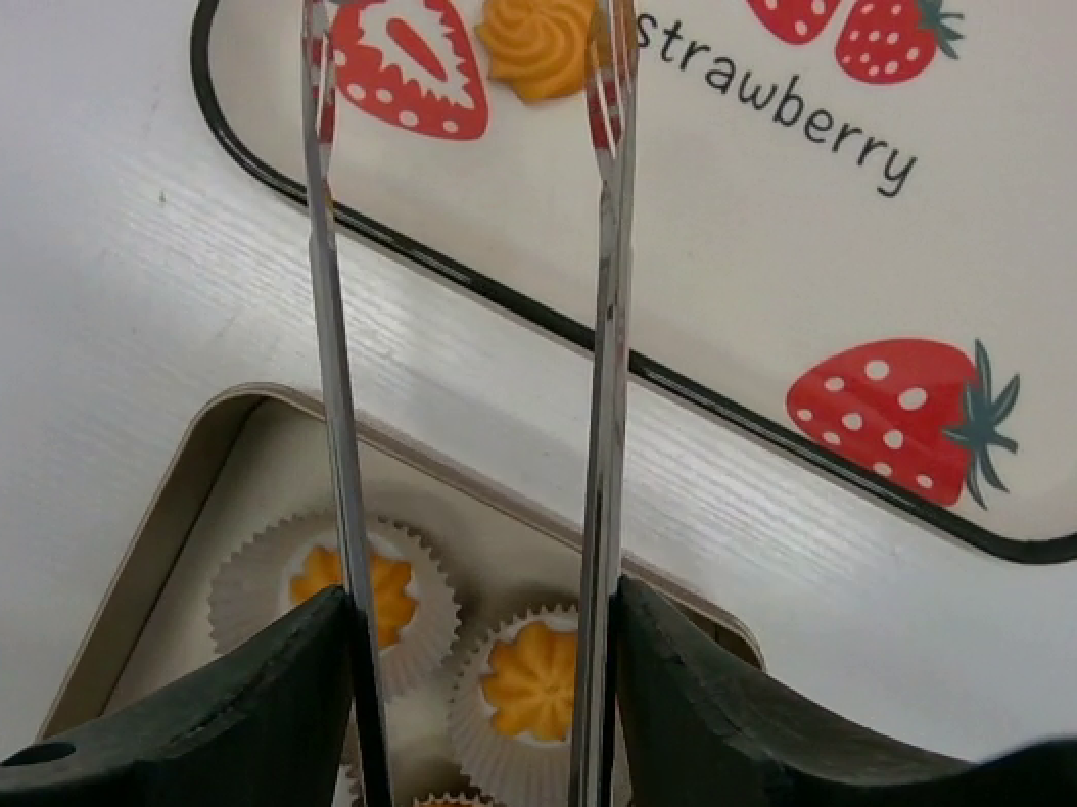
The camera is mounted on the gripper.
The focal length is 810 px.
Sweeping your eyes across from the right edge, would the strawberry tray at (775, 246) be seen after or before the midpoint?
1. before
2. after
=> 1
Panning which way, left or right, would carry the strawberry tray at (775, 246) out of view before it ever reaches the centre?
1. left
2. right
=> 1
